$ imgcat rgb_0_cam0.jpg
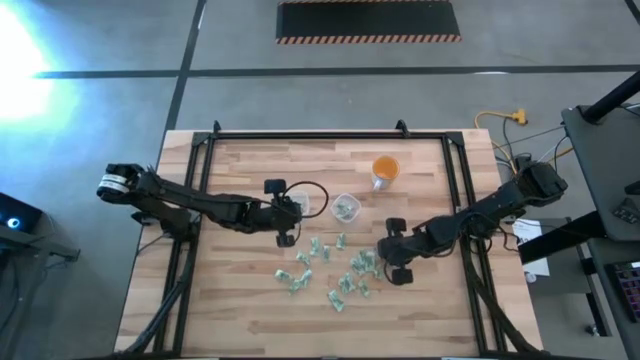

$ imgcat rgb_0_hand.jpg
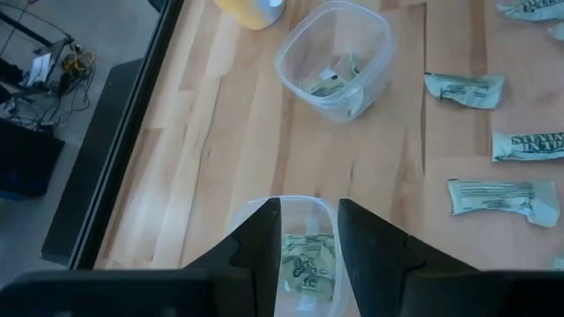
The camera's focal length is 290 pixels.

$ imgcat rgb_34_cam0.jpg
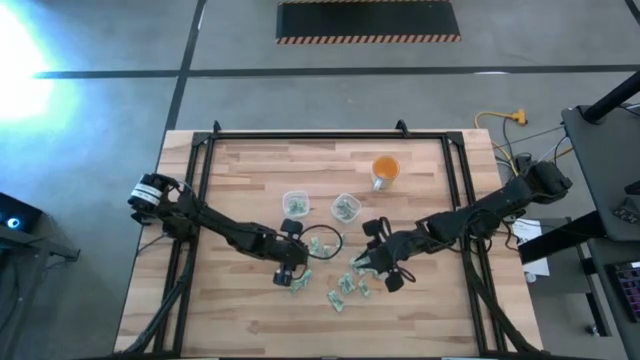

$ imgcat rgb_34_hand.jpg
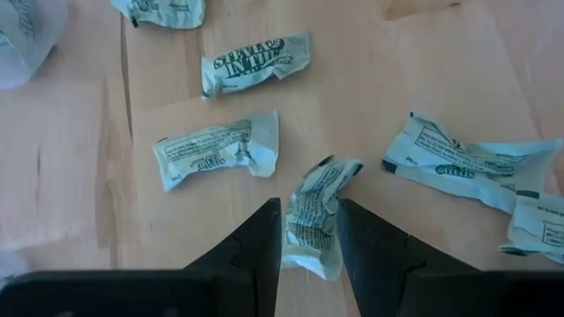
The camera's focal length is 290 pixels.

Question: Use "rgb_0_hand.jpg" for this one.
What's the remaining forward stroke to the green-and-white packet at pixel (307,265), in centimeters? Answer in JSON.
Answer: {"result_cm": 7.6}

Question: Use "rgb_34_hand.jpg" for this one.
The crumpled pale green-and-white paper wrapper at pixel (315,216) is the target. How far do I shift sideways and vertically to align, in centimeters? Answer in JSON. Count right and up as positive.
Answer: {"right_cm": 0.2, "up_cm": -0.4}

